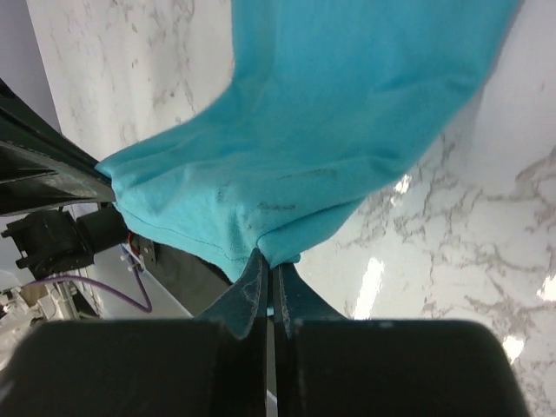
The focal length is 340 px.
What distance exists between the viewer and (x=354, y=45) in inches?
7.38

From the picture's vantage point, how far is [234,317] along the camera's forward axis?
7.7 centimetres

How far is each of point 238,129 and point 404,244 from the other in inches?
5.09

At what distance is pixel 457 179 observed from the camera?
17.9cm

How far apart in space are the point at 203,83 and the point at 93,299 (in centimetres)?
94.8

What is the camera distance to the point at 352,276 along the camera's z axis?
25.5 centimetres

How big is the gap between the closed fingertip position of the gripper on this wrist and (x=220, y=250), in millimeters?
28

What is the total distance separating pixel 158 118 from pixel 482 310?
0.346 meters

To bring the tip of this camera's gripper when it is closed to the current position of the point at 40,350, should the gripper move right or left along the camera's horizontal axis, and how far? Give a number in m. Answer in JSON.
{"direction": "left", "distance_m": 0.021}

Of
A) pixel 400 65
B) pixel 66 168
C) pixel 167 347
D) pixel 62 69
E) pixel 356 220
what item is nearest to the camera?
pixel 167 347

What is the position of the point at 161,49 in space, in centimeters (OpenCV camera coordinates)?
(-11.1, -15.4, 32.5)

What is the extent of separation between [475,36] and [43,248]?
50.2cm

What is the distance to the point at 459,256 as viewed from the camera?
193 mm

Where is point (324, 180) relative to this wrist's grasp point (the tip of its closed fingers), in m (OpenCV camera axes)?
(0.023, -0.034, 0.003)

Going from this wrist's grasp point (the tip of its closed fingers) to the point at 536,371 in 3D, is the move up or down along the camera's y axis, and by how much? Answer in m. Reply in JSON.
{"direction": "down", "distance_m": 0.068}

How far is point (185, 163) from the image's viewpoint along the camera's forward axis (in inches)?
7.93

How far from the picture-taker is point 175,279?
48.8 cm

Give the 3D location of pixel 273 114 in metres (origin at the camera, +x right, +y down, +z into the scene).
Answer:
(-0.002, -0.063, 0.224)

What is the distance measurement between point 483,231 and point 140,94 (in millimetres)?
363

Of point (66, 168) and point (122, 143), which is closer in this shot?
point (66, 168)

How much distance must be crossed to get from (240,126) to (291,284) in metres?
0.149

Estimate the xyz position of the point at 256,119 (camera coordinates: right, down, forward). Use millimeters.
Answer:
(-13, -60, 227)

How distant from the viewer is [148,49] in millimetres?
340

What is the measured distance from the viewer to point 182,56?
1.005ft

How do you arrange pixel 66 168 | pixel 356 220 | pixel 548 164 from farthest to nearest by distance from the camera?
pixel 356 220 → pixel 66 168 → pixel 548 164

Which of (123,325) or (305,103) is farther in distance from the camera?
(305,103)

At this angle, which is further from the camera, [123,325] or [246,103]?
[246,103]
